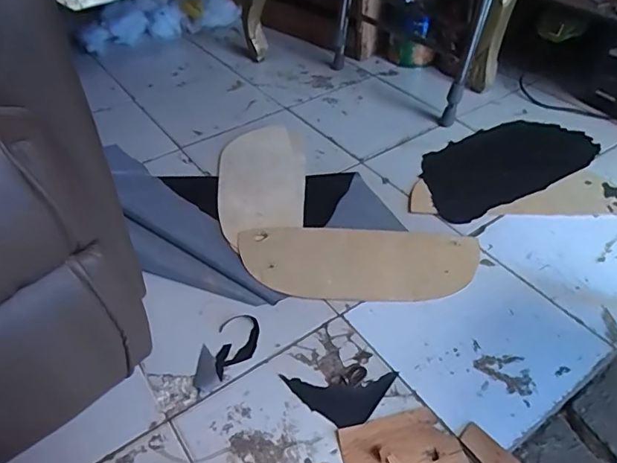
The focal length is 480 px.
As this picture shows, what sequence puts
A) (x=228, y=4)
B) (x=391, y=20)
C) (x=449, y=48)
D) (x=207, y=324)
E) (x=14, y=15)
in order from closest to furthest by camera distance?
(x=14, y=15) < (x=207, y=324) < (x=449, y=48) < (x=391, y=20) < (x=228, y=4)

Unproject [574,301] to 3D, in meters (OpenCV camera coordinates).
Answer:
(0.435, 0.115, 0.779)

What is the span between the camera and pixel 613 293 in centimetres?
78.5

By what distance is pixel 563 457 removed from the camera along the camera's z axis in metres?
0.61

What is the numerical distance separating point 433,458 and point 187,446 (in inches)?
12.54

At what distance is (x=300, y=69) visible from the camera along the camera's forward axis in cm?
135.1

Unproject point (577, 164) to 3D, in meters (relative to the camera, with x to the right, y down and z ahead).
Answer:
(0.582, -0.144, 1.039)

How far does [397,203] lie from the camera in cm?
94.7

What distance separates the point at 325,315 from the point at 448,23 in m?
0.91

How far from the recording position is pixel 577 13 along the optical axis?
3.675 ft

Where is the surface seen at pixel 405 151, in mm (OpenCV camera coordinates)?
(218, -180, 1079)

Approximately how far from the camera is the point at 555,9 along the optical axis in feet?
3.71

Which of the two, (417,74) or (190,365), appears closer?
(190,365)

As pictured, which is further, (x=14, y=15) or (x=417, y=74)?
(x=417, y=74)

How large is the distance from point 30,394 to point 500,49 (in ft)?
4.08

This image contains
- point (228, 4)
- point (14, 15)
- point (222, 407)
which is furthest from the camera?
point (228, 4)

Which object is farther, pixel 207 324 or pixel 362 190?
pixel 362 190

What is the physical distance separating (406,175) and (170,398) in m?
0.64

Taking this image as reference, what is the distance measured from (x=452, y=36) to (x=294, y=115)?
474 mm

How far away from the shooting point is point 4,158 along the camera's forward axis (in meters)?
0.39

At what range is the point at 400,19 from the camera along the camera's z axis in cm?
143.5

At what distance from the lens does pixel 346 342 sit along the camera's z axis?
734mm

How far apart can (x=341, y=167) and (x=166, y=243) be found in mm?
418
